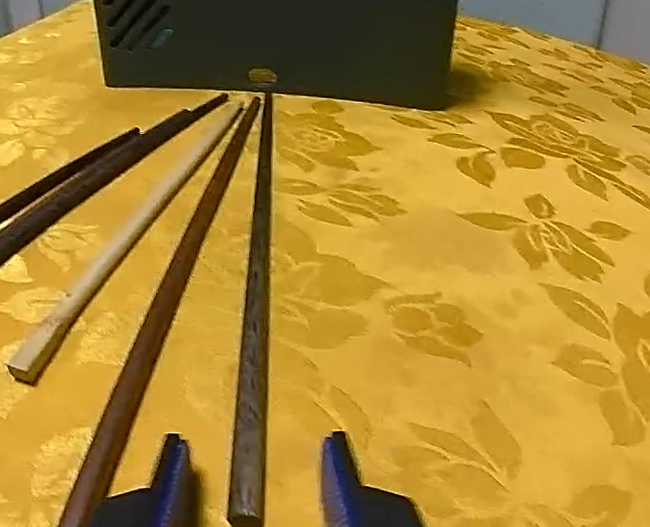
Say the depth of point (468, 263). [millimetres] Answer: Its depth is about 195 mm.
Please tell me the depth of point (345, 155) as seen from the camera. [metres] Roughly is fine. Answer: Approximately 0.25 m.
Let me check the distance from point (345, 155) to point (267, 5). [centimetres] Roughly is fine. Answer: Estimated: 10 cm.
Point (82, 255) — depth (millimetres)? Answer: Somewhere near 185 mm.
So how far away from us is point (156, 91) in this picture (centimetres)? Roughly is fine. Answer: I'd say 31 cm.
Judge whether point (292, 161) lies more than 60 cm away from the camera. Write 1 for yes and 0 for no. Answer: 0
